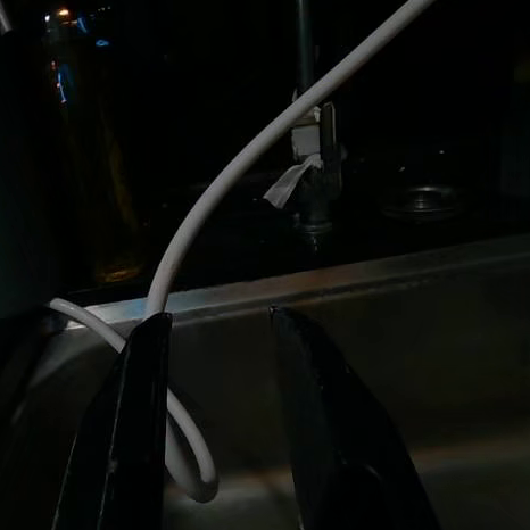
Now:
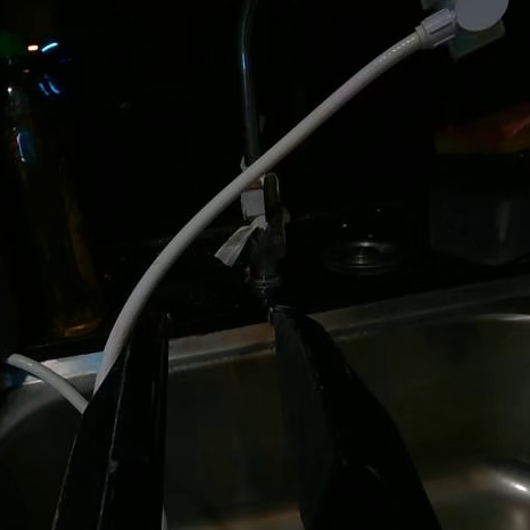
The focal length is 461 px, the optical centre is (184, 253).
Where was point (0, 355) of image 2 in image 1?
[42, 298]
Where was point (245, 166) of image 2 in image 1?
[295, 99]
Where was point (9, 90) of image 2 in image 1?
[47, 18]
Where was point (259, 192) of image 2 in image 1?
[314, 128]
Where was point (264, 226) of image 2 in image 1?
[318, 165]
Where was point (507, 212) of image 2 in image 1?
out of view
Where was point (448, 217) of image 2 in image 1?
[524, 157]
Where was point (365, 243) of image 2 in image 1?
[426, 188]
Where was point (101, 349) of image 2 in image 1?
[145, 295]
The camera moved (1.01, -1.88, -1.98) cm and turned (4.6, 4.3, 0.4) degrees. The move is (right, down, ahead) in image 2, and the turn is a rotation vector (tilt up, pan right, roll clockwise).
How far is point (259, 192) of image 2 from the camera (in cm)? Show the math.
In image 1: (314, 128)
Lens distortion: small
With the camera's turn undone = (314, 128) rotated by (-4.6, -4.3, -0.4) degrees = (275, 168)
Disparity in y = 168 - 192 = -24 px
Pixels from centre = 168 - 253 = -85 px
Depth = (focal length * move down - pixels from centre * move ahead) / disparity = (461 * (-1.88) - (-85) * (-1.98)) / (-24) = (-866.68 - 168.3) / (-24) = -1034.98 / (-24) = 43.1 cm
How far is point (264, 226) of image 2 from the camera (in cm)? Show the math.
In image 1: (318, 165)
Lens distortion: small
With the camera's turn undone = (318, 165) rotated by (-4.6, -4.3, -0.4) degrees = (279, 203)
Disparity in y = 203 - 226 = -23 px
Pixels from centre = 203 - 253 = -50 px
Depth = (focal length * move down - pixels from centre * move ahead) / disparity = (461 * (-1.88) - (-50) * (-1.98)) / (-23) = (-866.68 - 99) / (-23) = -965.68 / (-23) = 42.0 cm
